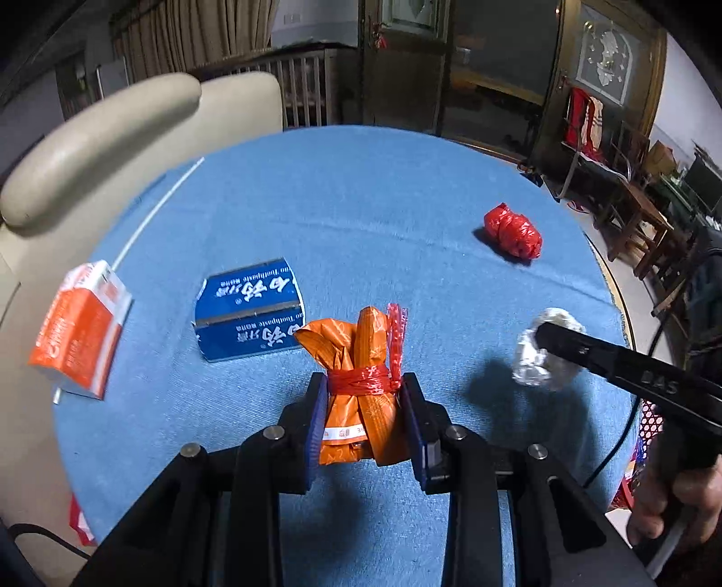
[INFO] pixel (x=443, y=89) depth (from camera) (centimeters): 171.3
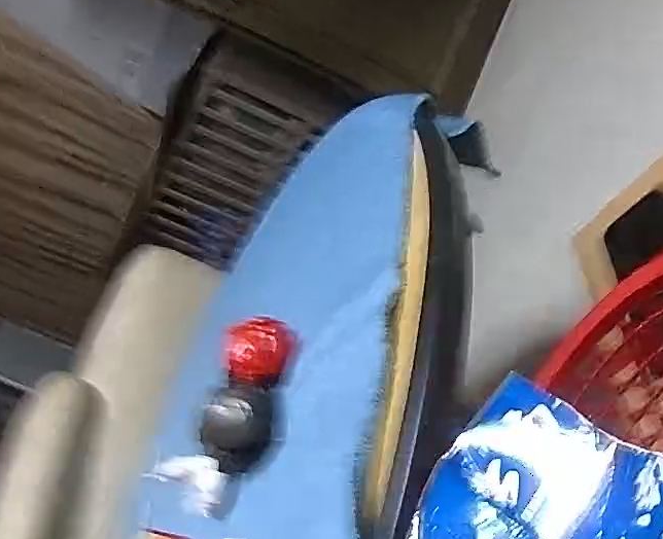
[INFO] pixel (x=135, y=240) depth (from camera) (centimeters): 281.6
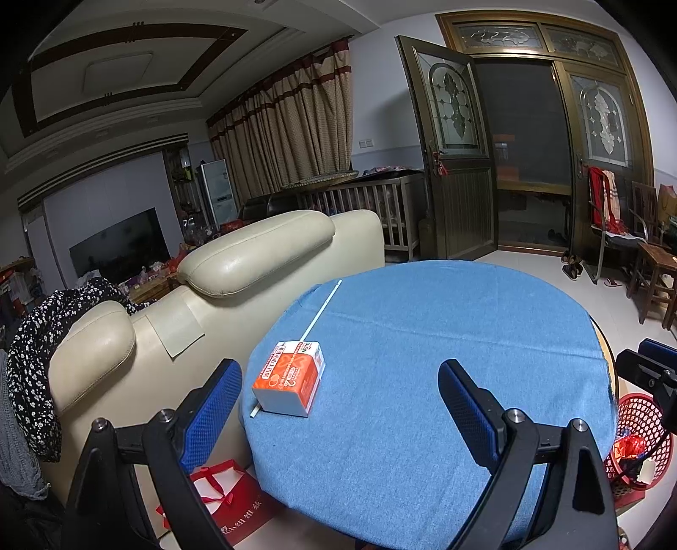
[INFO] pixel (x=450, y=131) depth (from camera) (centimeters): 169.0
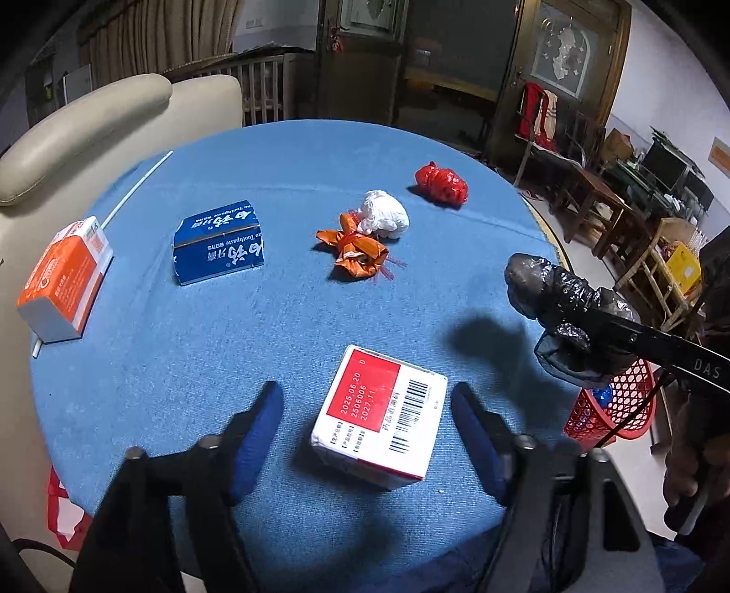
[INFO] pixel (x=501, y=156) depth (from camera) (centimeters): 210.8
